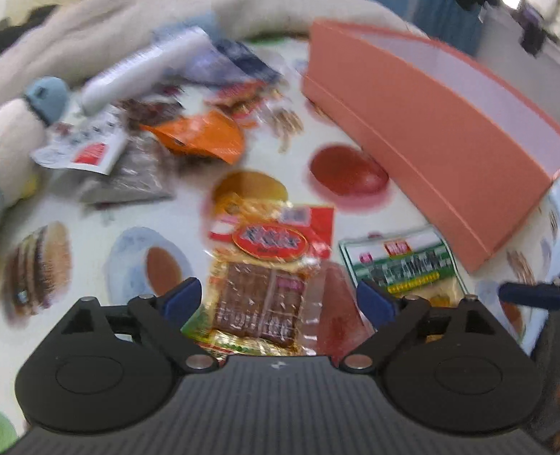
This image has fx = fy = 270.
Operator: For this image, determine the depth of the spot at [164, 133].
Robot: ~0.212 m
Operator: What's the camera's distance to the spot at [481, 145]?
Robot: ~0.163 m
Operator: Depth estimate for the spot at [256, 300], please.
Robot: ~0.175 m
Operator: How far from the camera would you say the spot at [346, 346] is?
Robot: ~0.159 m
Operator: How far is it from the spot at [164, 133] over to the spot at [346, 346]?
Robot: ~0.222 m
Operator: For this image, is the spot at [301, 312] less than 0.4 m away from the camera? (Y/N)
Robot: Y
